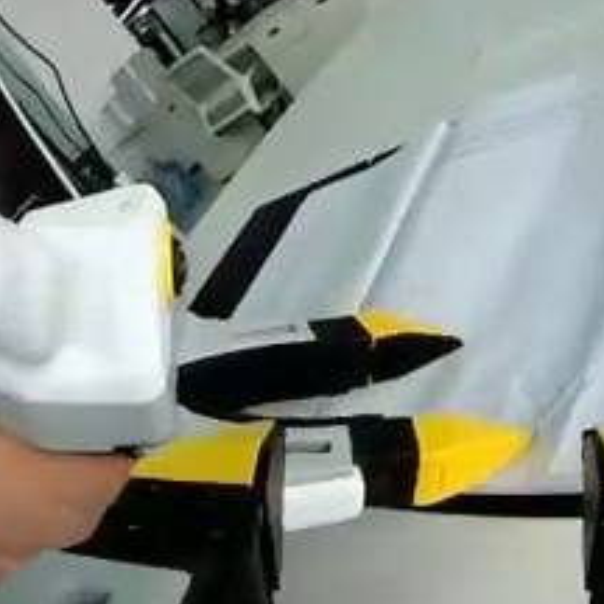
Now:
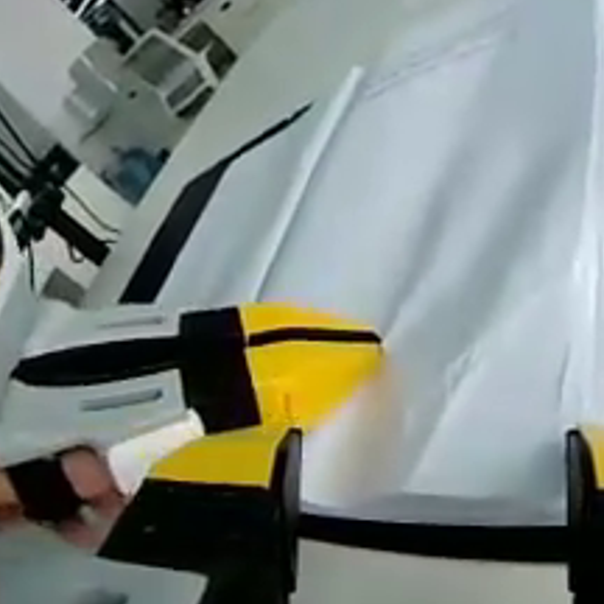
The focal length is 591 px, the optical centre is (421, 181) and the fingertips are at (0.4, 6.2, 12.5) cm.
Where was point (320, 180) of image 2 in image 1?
[413, 223]
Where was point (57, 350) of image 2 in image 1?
[201, 358]
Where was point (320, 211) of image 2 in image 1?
[417, 250]
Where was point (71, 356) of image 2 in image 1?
[216, 363]
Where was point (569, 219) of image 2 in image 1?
out of view
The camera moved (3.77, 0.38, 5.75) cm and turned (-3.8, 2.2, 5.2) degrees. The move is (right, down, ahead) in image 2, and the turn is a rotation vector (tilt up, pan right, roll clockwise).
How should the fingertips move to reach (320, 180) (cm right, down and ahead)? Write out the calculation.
Same point in image 1: (413, 223)
Lens distortion: small
Without the rotation = (413, 223) rotated by (3.8, -2.2, -5.2) degrees = (392, 185)
Disparity in x = 392 - 320 = 72 px
Pixels from centre = 392 - 421 = -29 px
Depth = (focal length * move right - pixels from centre * move ahead) / disparity = (591 * 3.77 - (-29) * 5.75) / 72 = (2228.07 - (-166.75)) / 72 = 2394.82 / 72 = 33.3 cm
Right of the camera = (x - centre x) * depth / focal length = (320 - 421) * 33.3 / 591 = -5.7 cm
Down from the camera = (y - centre y) * depth / focal length = (180 - 181) * 33.3 / 591 = -0.1 cm
Offset = (right, down, depth) - fingertips = (-5.7, -0.1, 33.3) - (0.4, 6.2, 12.5) = (-6.1, -6.3, 20.8) cm
Between the fingers? no
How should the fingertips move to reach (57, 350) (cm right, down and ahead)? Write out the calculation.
Same point in image 1: (201, 358)
Lens distortion: too large to triangulate
Depth ~ 16.5 cm
Right of the camera ~ -12.2 cm
Down from the camera ~ 5.7 cm
Offset = (right, down, depth) - fingertips = (-12.2, 5.7, 16.5) - (0.4, 6.2, 12.5) = (-12.6, -0.5, 4.0) cm
Between the fingers? no
